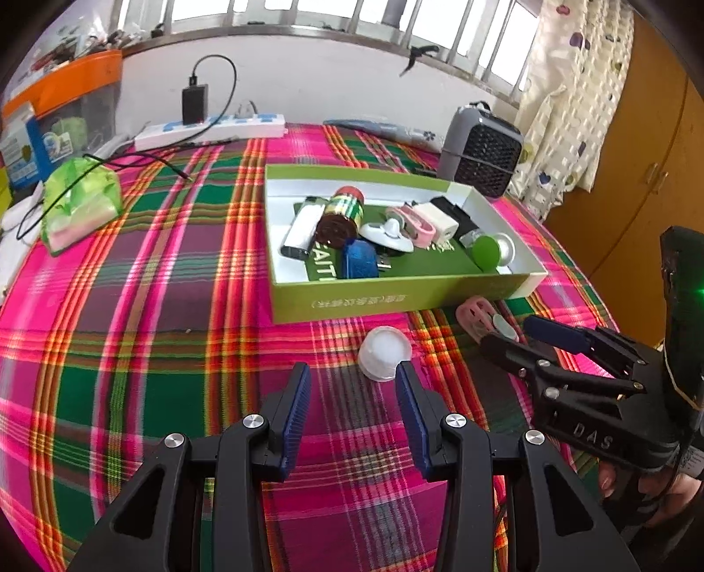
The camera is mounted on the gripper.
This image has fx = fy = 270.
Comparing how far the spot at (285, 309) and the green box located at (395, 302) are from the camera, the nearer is the spot at (285, 309).
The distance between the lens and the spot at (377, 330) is 6 inches.
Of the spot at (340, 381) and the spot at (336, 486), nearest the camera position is the spot at (336, 486).
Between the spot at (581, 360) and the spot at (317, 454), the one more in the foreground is the spot at (317, 454).
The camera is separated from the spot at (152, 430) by 4 inches.
